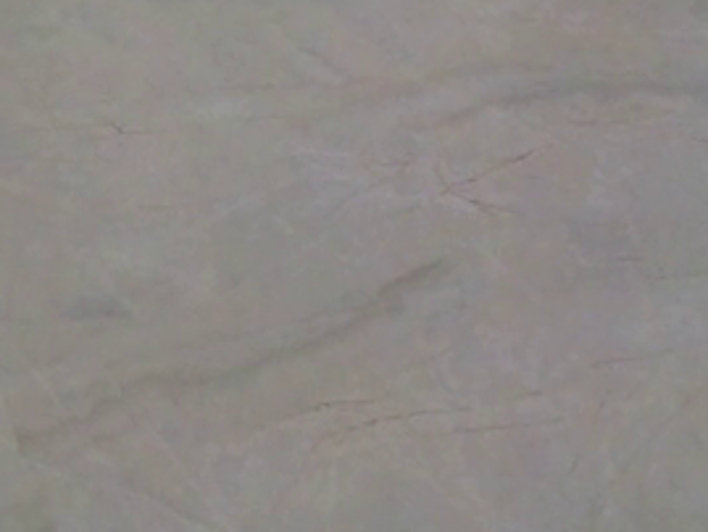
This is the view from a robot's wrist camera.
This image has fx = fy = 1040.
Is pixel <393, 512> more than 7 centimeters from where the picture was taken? yep
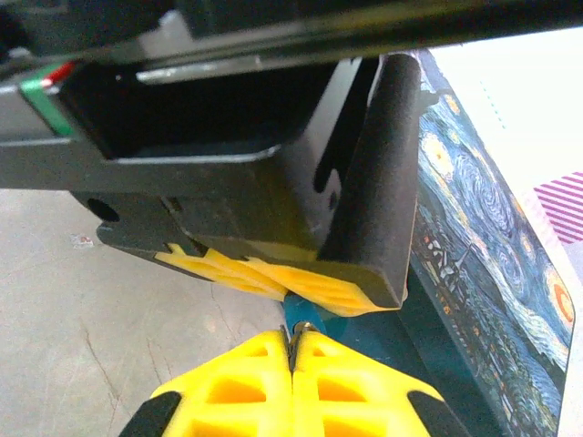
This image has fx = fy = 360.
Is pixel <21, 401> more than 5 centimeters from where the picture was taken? yep
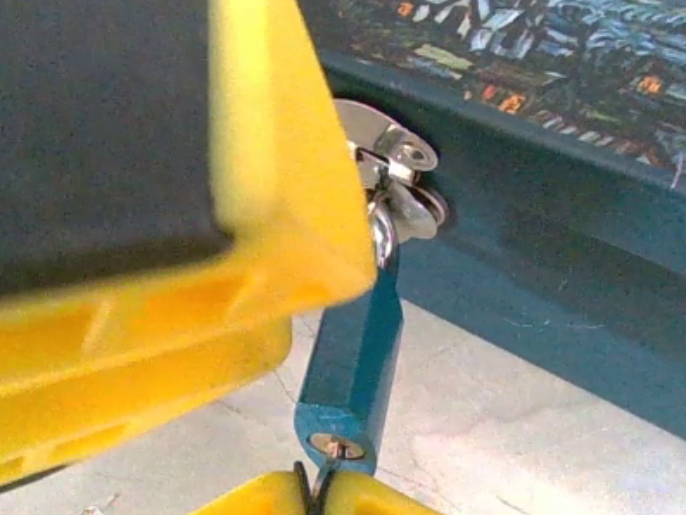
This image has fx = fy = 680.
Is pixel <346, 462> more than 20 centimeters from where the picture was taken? nope
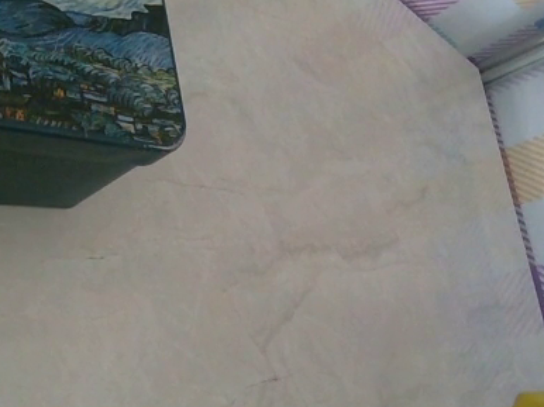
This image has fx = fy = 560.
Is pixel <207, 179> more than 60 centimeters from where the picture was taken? nope
